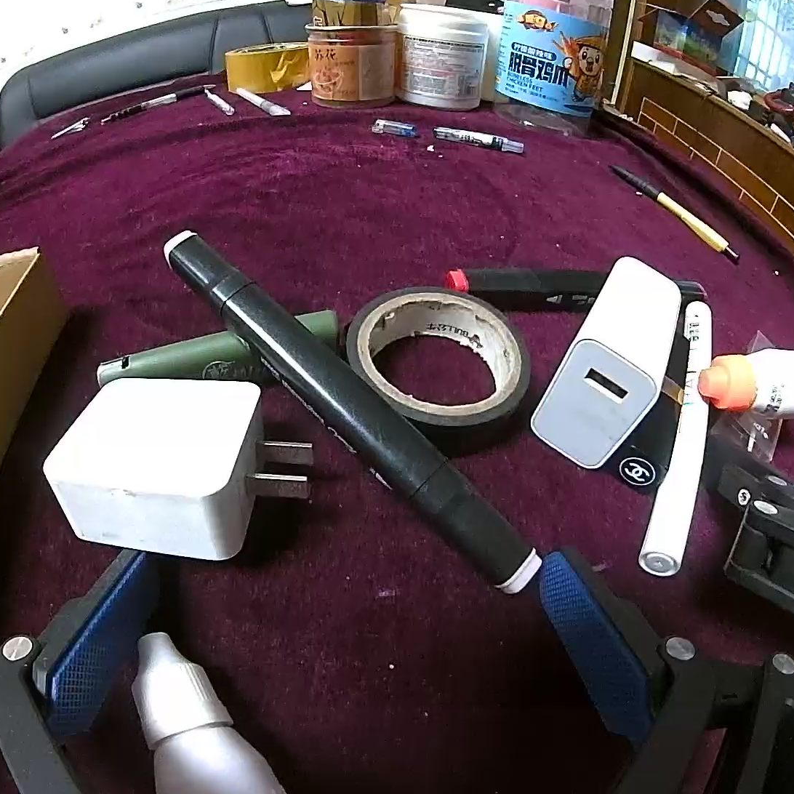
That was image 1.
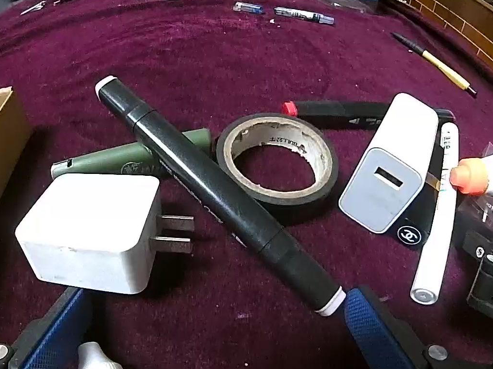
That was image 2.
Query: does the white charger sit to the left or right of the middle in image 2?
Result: left
